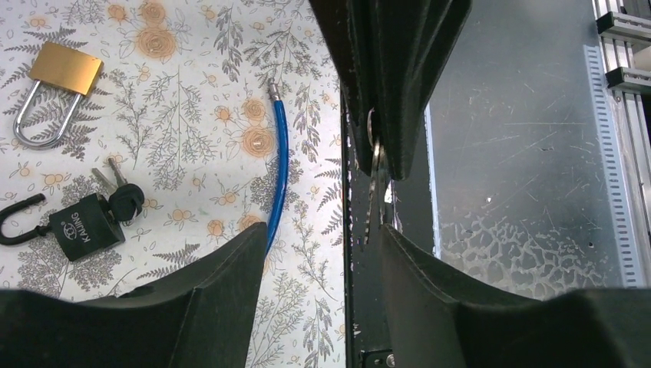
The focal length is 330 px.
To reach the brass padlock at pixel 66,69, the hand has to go left.
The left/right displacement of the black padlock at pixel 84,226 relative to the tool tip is 24 centimetres to the left.
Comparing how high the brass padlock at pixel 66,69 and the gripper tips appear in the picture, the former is higher.
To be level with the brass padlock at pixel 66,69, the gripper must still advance 24 centimetres.
